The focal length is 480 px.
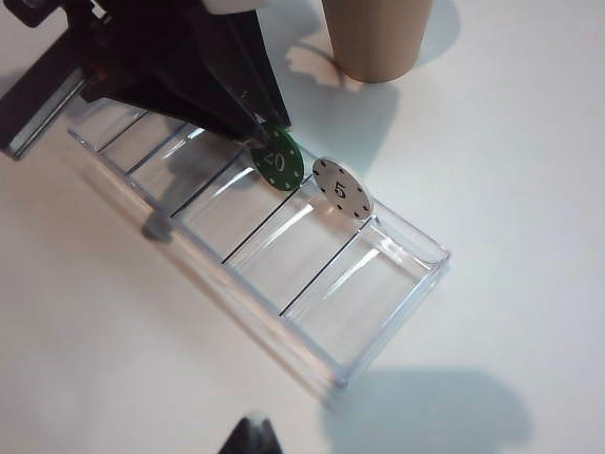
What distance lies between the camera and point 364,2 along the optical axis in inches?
9.36

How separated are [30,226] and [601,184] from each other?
1.027 ft

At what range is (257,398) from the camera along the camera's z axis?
222 mm

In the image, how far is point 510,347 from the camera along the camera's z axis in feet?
0.720

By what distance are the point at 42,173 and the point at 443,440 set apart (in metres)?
0.266

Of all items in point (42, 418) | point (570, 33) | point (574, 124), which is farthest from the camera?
point (570, 33)

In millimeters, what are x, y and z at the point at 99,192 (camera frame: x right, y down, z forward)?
(-119, -20, 282)

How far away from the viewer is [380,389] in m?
0.218

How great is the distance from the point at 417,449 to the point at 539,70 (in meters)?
0.221

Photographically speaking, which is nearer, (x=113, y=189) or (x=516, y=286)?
(x=516, y=286)

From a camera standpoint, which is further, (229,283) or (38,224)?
(38,224)

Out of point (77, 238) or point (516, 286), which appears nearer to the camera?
point (516, 286)

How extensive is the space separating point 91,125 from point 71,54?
14.5 centimetres

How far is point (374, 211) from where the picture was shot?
25.7cm

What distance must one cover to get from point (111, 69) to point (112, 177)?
0.131 metres

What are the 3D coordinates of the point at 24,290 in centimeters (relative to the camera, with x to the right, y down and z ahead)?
(-15.1, 3.5, 26.1)

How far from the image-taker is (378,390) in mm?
218

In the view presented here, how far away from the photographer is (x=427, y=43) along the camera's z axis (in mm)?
302

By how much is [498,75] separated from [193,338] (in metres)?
0.228

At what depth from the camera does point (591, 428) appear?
202 millimetres

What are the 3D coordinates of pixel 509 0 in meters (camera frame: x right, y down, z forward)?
(0.132, -0.144, 0.310)

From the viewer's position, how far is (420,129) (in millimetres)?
276

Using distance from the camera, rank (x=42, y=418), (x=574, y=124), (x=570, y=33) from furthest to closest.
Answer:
(x=570, y=33) → (x=574, y=124) → (x=42, y=418)
